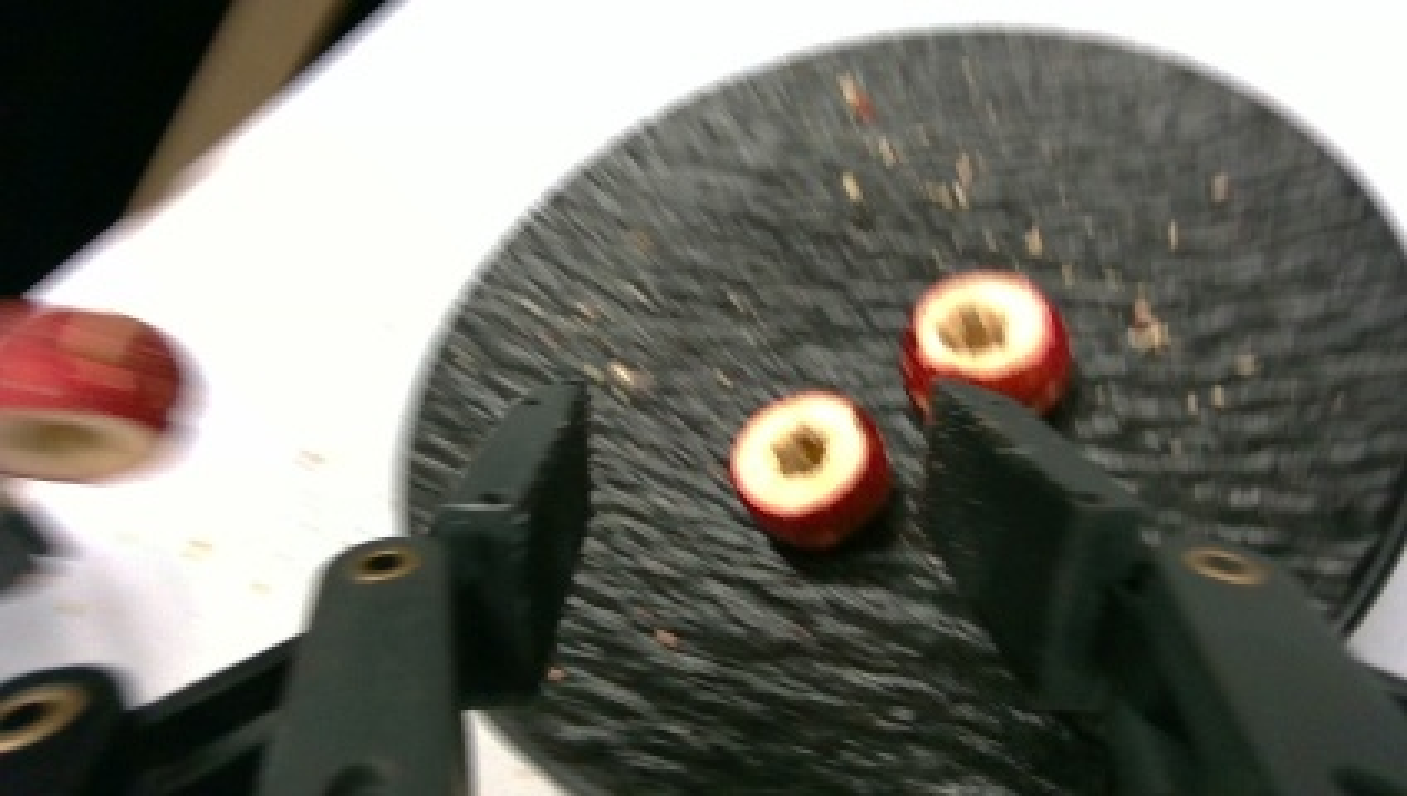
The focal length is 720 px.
**Question:** camera frame: the location of the round black plate at column 701, row 283 relative to the fruit slice at column 814, row 479, as left/right, up/down, forward/back distances?
**Answer:** left 0.8 inches, up 1.8 inches and forward 2.5 inches

**Question:** Is the fruit slice at column 814, row 479 narrow enough to fit in a gripper that opens to 0.7 inches?
**Answer:** nope

